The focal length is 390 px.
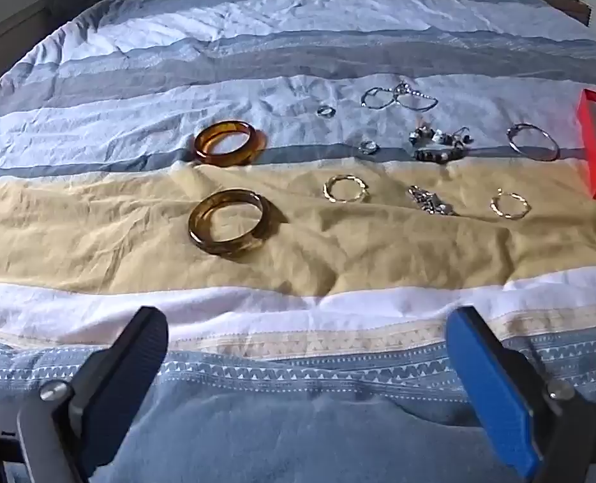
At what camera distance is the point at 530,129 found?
417 mm

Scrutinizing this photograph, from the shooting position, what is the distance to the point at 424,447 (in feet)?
0.593

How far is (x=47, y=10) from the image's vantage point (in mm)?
1444

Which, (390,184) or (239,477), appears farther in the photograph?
(390,184)

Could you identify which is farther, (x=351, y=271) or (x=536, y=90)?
(x=536, y=90)

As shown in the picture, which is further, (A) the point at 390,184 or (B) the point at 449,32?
(B) the point at 449,32

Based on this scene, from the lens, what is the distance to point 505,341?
23.5 centimetres

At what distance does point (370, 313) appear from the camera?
278 mm

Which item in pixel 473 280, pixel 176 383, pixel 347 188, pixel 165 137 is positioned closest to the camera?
pixel 176 383

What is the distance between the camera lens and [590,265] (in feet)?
0.901

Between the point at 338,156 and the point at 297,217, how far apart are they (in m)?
0.099

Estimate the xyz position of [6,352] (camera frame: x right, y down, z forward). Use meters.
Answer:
(-0.239, 0.099, 0.247)

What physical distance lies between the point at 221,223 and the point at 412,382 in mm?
211

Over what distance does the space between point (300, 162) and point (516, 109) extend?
0.308 metres

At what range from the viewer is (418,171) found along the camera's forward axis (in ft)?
1.267

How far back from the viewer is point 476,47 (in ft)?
1.957

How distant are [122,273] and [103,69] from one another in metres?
0.570

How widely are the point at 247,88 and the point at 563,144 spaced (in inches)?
17.15

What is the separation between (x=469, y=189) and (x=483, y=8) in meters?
0.792

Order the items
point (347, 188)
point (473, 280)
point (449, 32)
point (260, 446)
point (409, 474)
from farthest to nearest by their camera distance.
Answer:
point (449, 32) > point (347, 188) > point (473, 280) > point (260, 446) > point (409, 474)

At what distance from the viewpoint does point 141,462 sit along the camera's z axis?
0.181m

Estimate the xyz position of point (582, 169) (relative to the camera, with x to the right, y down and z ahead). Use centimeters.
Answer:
(32.8, -7.4, 36.0)

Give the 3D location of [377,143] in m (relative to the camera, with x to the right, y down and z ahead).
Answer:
(0.089, -0.109, 0.420)
